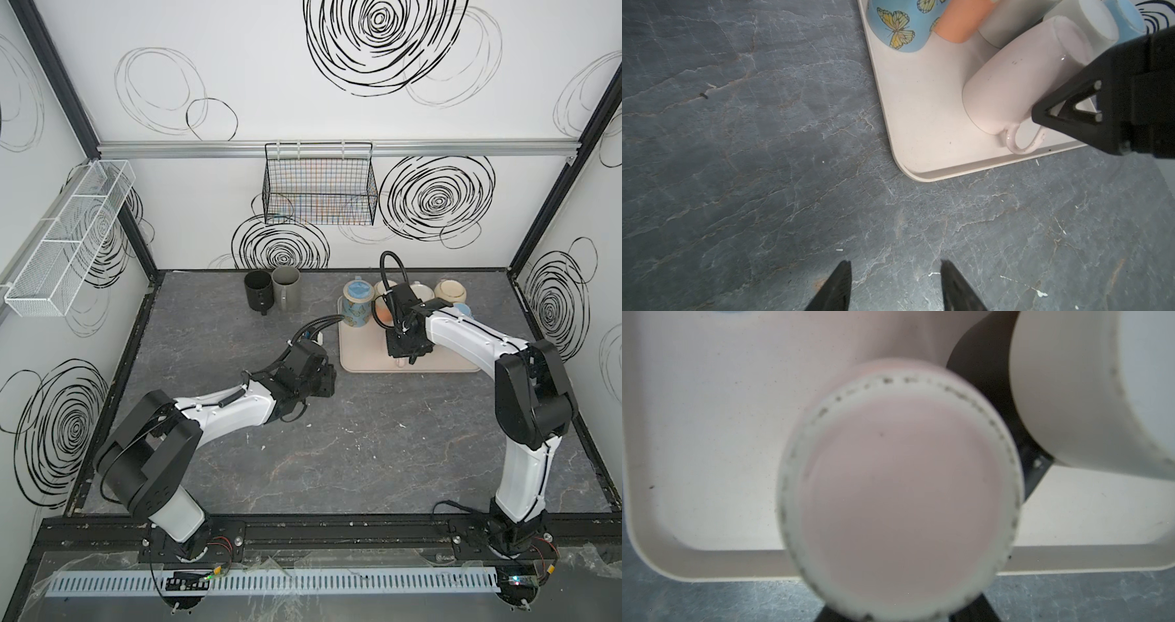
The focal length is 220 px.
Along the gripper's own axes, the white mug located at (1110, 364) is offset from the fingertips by 5 centimetres right, 8 centimetres up and 1 centimetre back.
